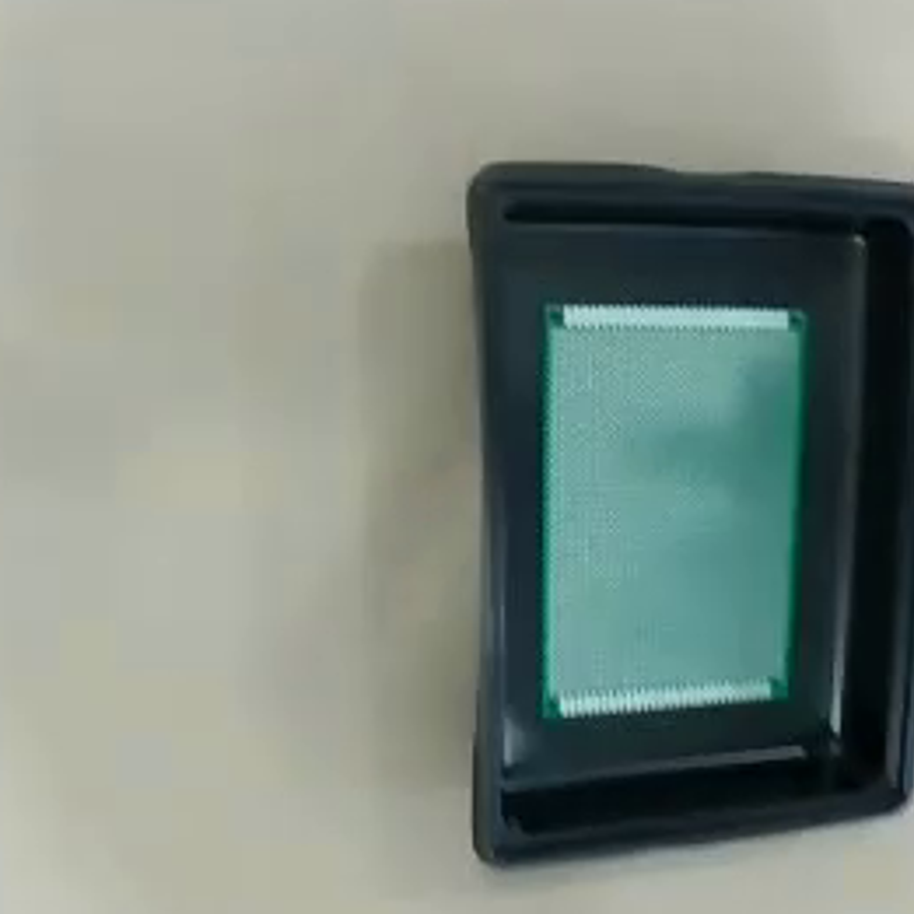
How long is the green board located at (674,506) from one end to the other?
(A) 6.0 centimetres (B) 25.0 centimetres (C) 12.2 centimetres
C
